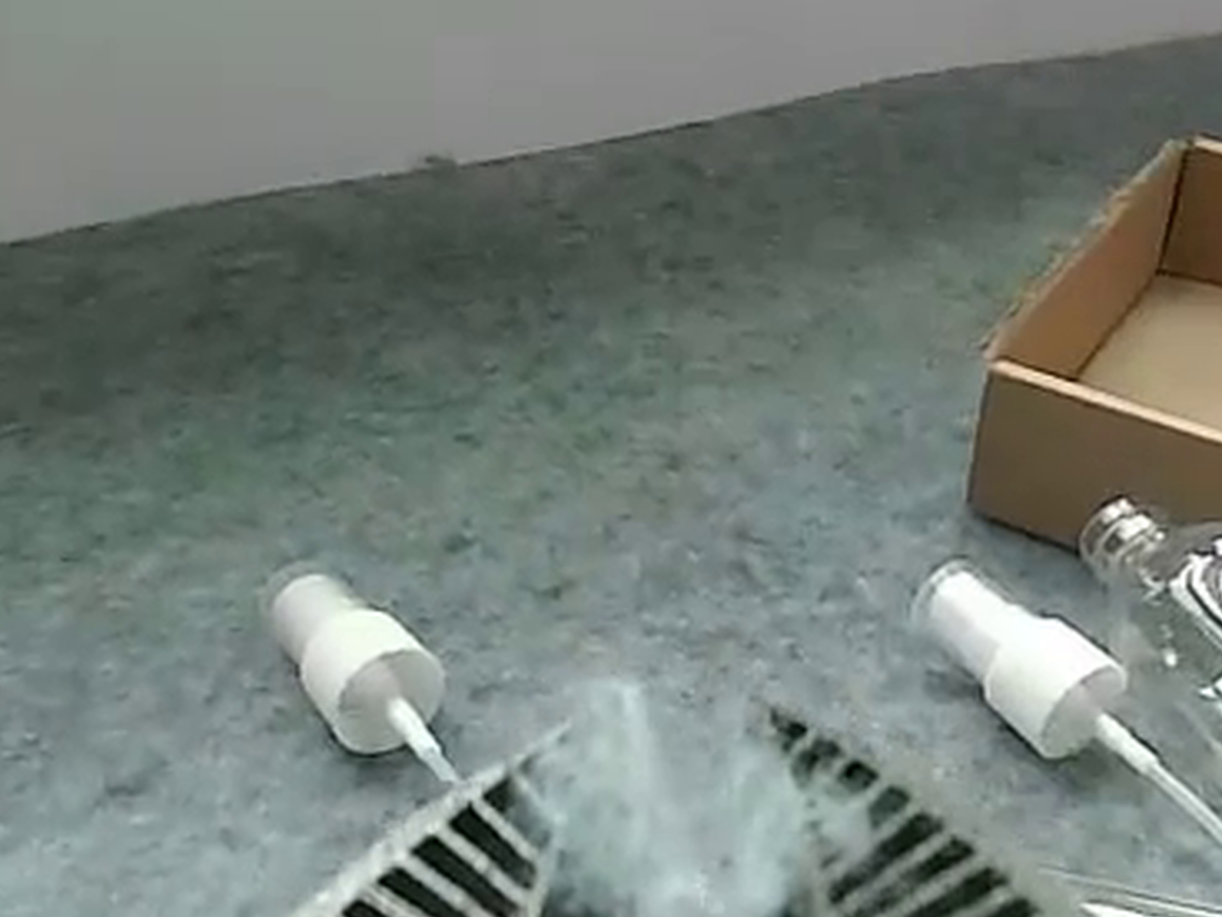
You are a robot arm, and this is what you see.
object length the small white cylindrical cap at (1044, 672): 0.046 m
the small white cylindrical cap at (1044, 672) physical width: 0.019 m
sensor-to-small white cylindrical cap at (1044, 672) distance: 0.284 m
